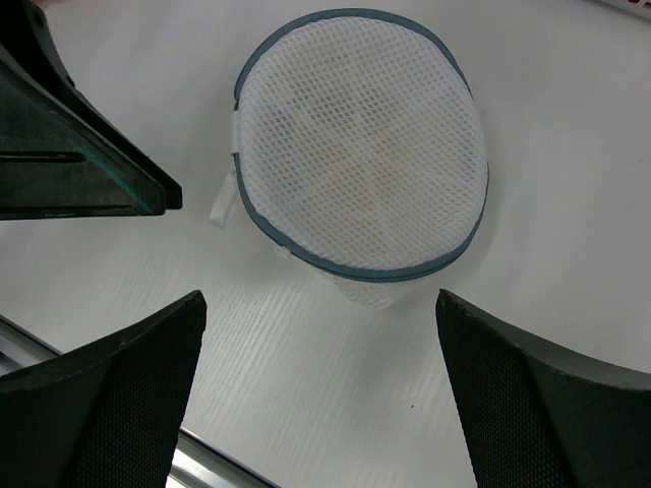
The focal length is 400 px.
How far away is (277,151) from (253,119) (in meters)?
0.021

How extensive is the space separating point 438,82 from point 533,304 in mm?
163

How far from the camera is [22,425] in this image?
6.0 centimetres

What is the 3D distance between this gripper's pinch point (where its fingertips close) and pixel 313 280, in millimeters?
150

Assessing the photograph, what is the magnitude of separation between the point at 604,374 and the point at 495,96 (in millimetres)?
285

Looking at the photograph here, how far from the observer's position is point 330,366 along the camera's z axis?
0.285 metres

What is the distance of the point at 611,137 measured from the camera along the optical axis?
0.289m

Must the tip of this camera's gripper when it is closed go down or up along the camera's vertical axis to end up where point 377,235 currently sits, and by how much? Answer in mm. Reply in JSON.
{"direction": "up", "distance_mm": 26}

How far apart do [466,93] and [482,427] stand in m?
0.206

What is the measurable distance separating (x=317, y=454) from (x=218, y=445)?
0.073 metres

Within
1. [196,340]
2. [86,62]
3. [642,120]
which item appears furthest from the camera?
[86,62]

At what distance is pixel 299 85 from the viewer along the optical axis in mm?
225

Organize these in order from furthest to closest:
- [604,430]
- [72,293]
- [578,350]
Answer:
[72,293] → [578,350] → [604,430]

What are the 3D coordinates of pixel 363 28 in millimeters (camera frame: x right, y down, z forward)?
(23, -126, 230)

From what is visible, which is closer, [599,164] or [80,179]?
[80,179]

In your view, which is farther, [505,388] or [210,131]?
[210,131]

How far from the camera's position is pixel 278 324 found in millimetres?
296

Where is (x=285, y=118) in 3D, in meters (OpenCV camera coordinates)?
(-0.021, -0.071, 0.222)

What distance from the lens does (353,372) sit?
0.282 meters

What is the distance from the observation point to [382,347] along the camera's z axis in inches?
11.14

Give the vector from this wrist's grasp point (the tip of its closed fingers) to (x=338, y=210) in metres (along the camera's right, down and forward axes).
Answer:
(0.010, -0.040, 0.073)

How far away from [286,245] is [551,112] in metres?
0.234

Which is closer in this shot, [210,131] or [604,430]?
[604,430]

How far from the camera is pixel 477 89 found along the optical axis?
31.0 centimetres

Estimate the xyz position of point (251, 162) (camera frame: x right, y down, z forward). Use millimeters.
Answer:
(-38, -44, 209)

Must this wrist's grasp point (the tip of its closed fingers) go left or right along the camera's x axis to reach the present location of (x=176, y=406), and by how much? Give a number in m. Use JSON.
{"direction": "left", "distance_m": 0.043}

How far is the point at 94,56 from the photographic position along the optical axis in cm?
36.7
